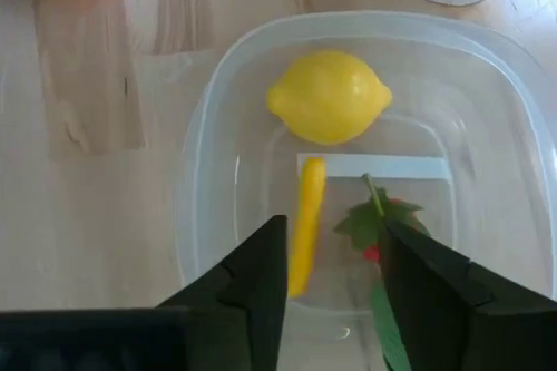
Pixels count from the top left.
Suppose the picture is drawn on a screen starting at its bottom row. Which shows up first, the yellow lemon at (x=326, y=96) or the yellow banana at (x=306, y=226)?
the yellow banana
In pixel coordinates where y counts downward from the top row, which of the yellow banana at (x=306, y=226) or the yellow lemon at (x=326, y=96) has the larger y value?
the yellow banana
